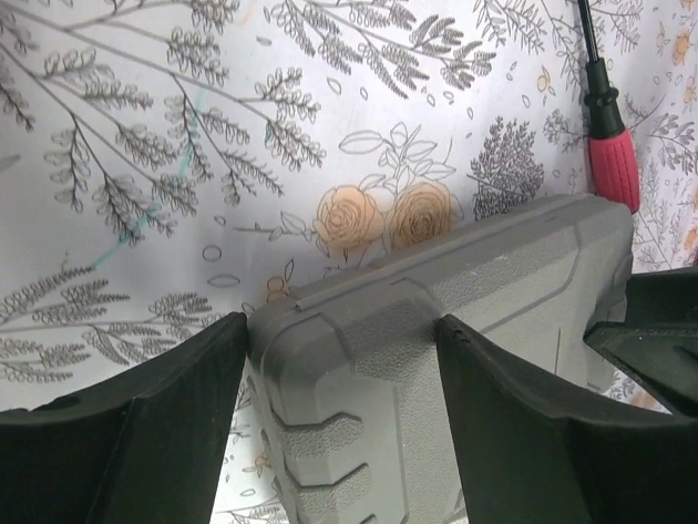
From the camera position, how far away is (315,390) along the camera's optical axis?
125 millimetres

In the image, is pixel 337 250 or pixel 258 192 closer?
pixel 258 192

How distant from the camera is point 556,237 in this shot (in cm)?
18.3

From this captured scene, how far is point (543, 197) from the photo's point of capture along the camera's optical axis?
0.220 m

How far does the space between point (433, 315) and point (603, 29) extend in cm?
20.1

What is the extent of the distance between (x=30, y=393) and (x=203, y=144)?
0.305ft

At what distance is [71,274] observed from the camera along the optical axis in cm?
12.7

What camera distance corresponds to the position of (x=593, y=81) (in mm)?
229

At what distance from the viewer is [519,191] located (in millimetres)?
229

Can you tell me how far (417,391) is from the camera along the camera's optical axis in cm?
15.1

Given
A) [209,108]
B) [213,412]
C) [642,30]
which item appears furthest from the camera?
[642,30]

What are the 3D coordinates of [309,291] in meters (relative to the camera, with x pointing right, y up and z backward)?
(-0.014, -0.011, -0.154)

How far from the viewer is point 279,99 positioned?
0.484 ft

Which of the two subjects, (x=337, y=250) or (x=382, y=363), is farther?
(x=337, y=250)

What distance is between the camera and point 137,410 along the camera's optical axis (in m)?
0.072

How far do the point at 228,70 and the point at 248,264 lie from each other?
0.212 feet

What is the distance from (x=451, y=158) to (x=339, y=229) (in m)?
0.065

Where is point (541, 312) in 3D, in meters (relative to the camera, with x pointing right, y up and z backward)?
(0.082, -0.022, -0.183)

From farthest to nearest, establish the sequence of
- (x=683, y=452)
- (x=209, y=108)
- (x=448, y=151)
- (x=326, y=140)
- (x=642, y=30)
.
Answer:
(x=642, y=30)
(x=448, y=151)
(x=326, y=140)
(x=209, y=108)
(x=683, y=452)

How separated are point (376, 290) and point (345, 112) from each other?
0.069 meters

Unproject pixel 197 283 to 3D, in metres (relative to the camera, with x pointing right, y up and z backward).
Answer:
(-0.052, -0.007, -0.148)

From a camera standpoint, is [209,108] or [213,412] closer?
[213,412]

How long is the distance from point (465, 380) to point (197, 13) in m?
0.130
